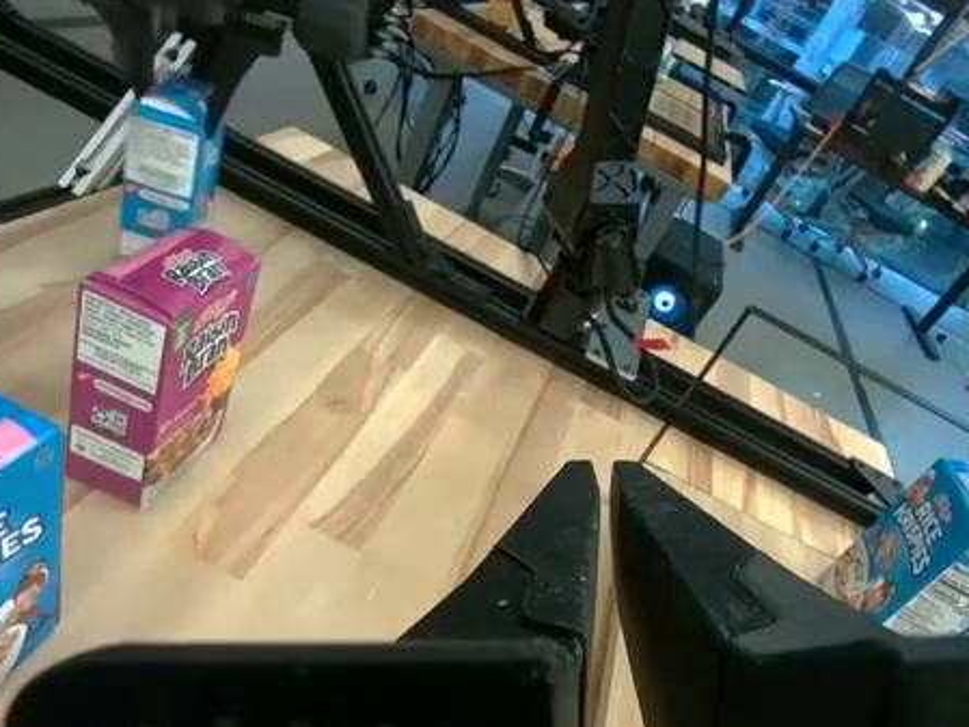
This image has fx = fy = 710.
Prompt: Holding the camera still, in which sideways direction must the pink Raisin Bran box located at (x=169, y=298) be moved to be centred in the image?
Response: Right

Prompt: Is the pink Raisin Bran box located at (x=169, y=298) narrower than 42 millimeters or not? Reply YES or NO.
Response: NO

